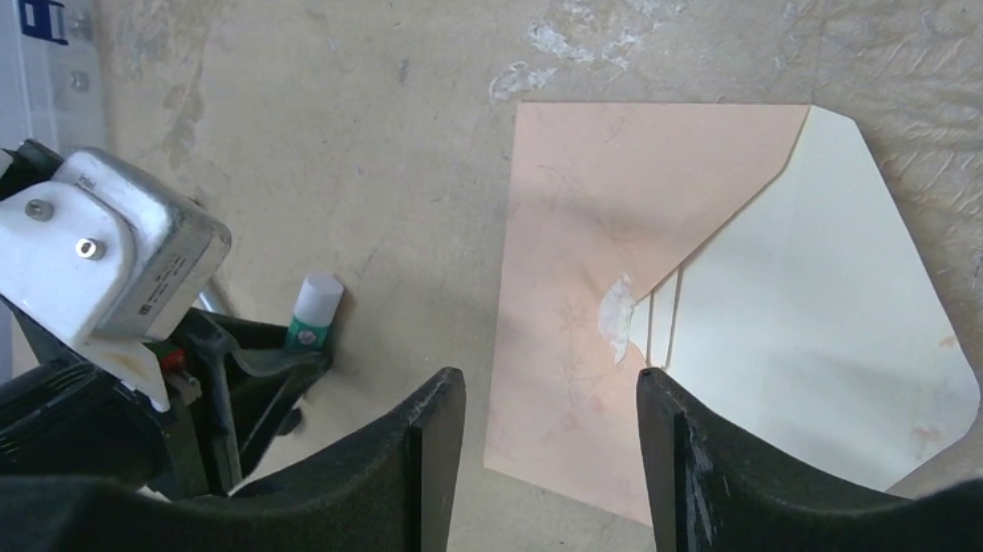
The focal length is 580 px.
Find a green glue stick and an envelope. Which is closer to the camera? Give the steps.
Green glue stick: at (320, 291), depth ≈ 29.9 cm
Envelope: at (712, 260), depth ≈ 20.5 cm
Compare the depths: 20.5 < 29.9
Answer: envelope
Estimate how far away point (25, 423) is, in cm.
18.0
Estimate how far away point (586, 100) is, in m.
0.225
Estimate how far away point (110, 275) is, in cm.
15.1
